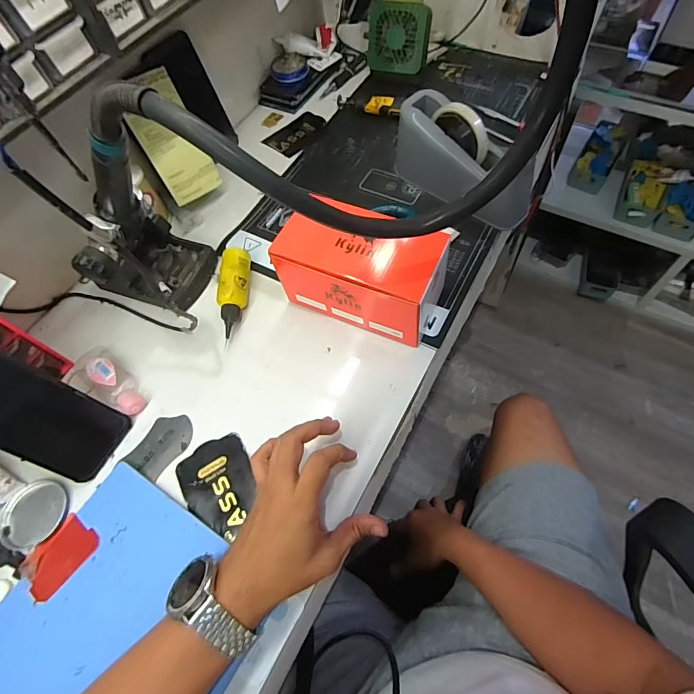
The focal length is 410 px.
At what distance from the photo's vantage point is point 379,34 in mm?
663

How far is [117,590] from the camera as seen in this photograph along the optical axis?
40.8cm

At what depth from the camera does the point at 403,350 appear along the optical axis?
486mm

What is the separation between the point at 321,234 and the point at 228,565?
12.72 inches

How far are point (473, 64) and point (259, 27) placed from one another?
1.228 ft

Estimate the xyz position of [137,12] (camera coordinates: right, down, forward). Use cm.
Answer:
(-19.9, -32.2, 40.0)

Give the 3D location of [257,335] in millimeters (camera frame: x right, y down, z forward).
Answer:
(-107, -16, 519)

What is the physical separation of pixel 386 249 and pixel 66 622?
458 mm

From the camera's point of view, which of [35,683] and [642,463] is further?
[642,463]

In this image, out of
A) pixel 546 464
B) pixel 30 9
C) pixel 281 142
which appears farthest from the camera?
pixel 281 142

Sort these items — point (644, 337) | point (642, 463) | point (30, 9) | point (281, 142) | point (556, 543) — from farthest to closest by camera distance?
1. point (644, 337)
2. point (642, 463)
3. point (281, 142)
4. point (556, 543)
5. point (30, 9)

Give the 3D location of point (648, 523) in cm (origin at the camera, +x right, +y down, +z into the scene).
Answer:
(36.5, 21.1, 48.4)

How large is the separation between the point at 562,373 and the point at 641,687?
37.33 inches

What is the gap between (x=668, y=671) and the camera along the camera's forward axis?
0.351m

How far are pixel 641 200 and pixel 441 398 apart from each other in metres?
0.766

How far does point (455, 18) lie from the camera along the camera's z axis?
71.2 centimetres

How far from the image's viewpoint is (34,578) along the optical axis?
0.421 m

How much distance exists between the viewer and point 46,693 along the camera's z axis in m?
0.383

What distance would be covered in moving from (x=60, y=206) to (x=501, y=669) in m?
0.528

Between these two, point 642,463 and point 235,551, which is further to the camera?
point 642,463

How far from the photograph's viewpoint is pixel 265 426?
466 mm

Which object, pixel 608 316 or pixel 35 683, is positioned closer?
pixel 35 683

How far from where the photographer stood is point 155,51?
0.550 m
